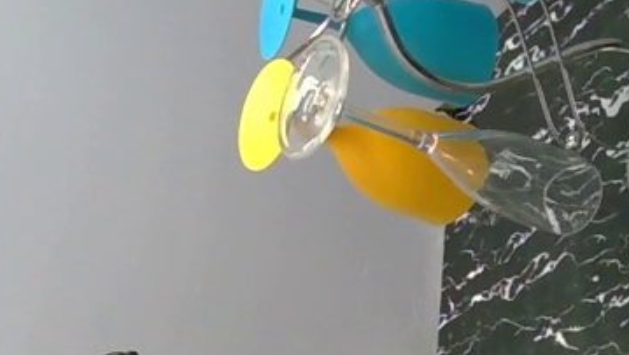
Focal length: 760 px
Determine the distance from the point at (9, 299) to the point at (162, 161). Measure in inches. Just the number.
8.3

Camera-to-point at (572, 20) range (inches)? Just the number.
32.5

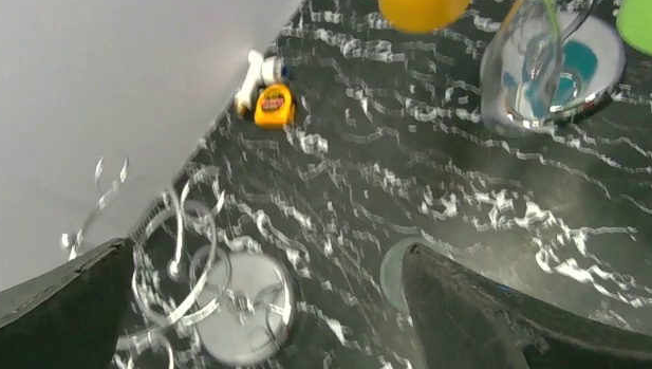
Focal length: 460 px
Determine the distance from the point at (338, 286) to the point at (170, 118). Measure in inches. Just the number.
13.7

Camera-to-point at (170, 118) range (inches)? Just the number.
26.2

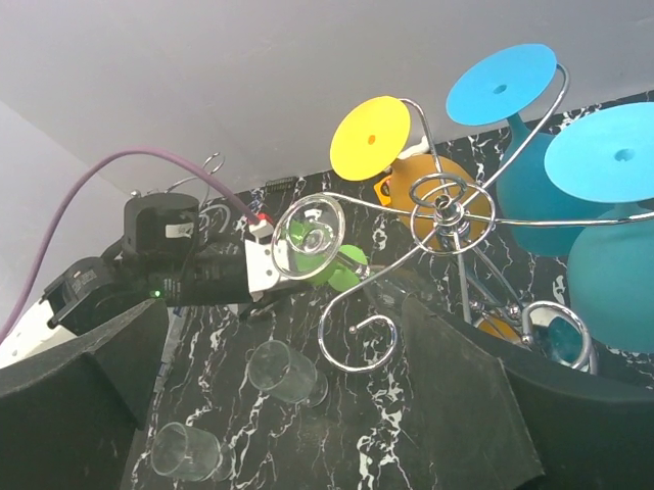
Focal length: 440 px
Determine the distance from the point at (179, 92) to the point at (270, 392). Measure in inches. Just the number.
21.3

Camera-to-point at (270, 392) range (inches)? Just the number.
22.4

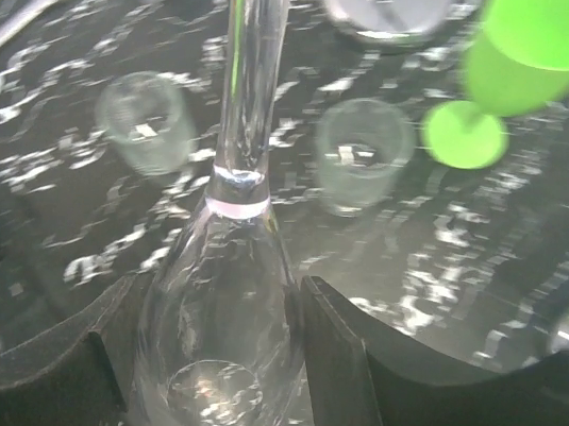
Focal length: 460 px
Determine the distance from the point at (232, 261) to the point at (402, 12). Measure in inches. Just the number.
18.7

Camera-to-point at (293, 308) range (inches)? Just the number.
5.0

